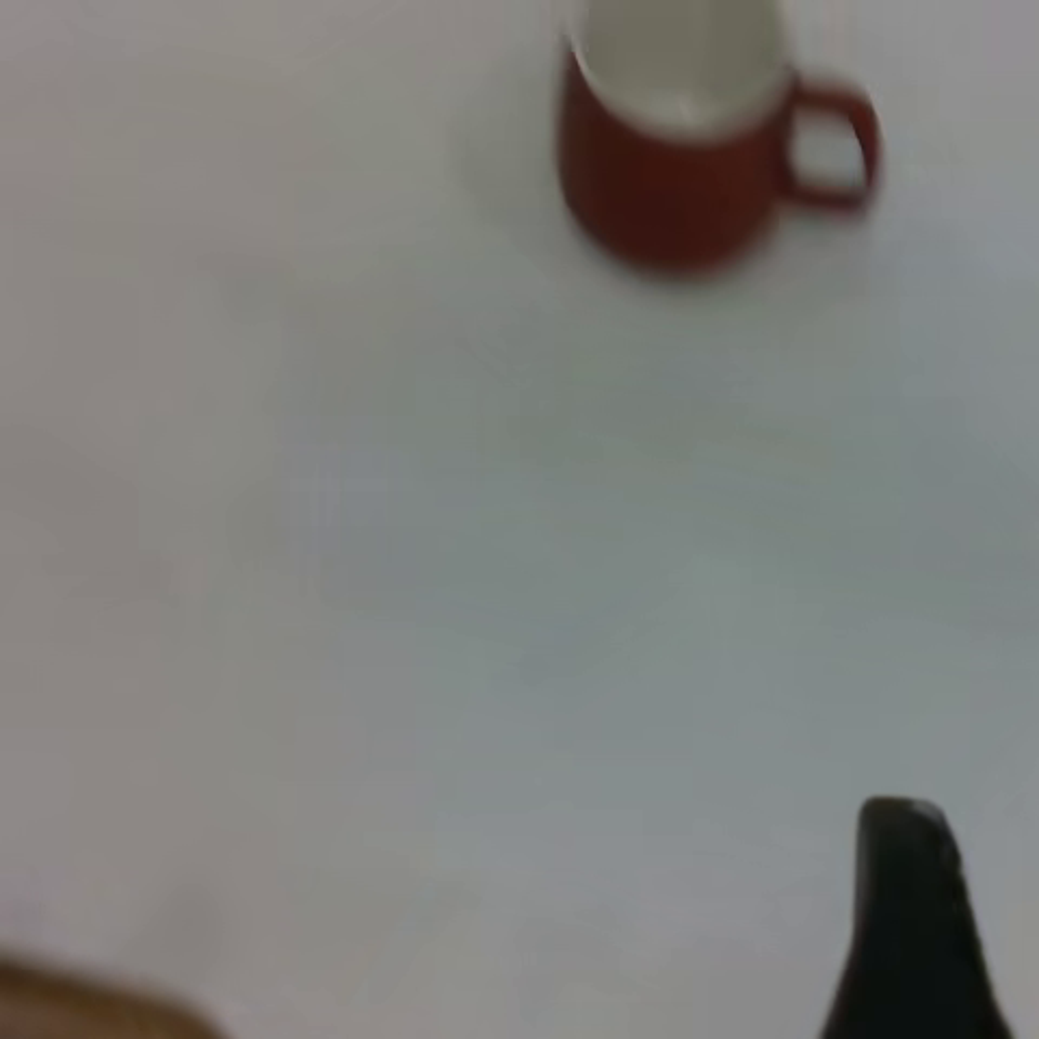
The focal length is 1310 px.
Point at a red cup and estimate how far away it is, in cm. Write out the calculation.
Location: (682, 176)
Endpoints: (557, 138), (879, 138)
Span in pixels = 879 - 557 = 322 px
Real span ≈ 11.8 cm
Depth = focal length × real span / span in pixels = 1310 × 11.8 / 322 = 48.0 cm
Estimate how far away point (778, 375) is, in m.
0.499
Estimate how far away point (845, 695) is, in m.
0.452
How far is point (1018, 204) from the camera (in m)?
0.533
